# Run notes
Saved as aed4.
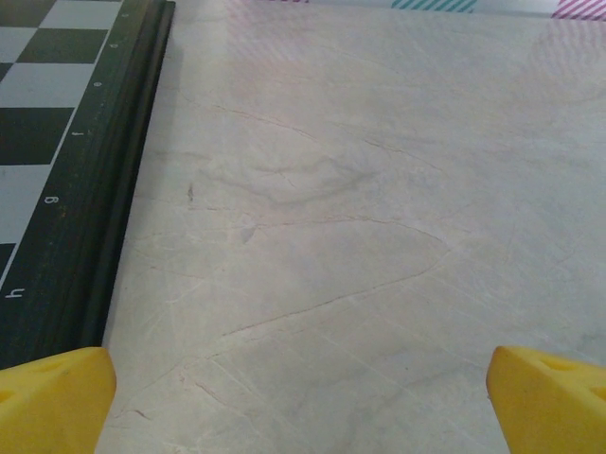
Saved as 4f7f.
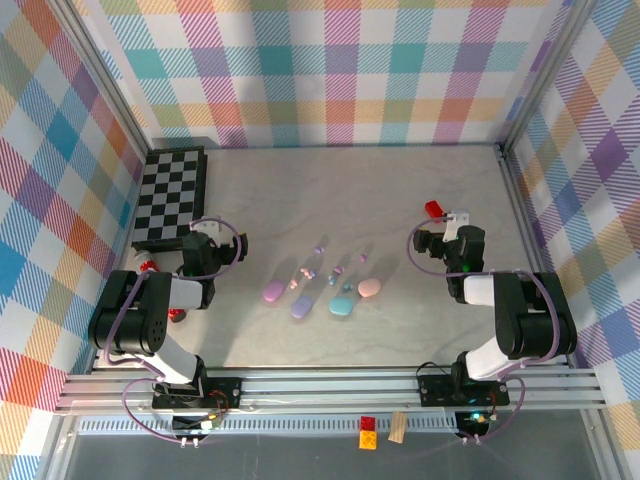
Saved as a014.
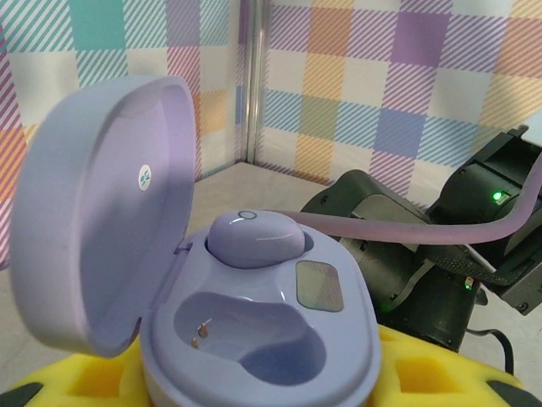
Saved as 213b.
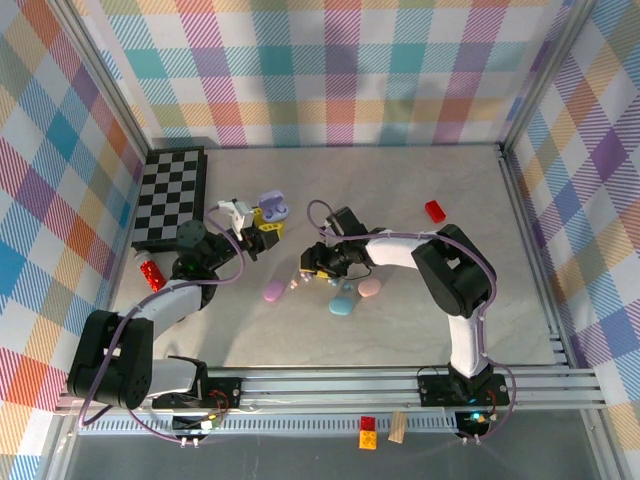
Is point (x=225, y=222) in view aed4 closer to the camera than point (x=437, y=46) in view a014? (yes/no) yes
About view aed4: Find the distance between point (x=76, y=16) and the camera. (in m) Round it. 0.23
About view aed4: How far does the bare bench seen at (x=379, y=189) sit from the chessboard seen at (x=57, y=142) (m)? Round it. 0.16
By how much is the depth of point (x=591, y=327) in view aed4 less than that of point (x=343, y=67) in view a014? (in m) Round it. 0.62
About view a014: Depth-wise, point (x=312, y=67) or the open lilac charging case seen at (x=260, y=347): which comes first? open lilac charging case seen at (x=260, y=347)
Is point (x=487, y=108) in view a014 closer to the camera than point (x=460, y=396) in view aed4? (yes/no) no
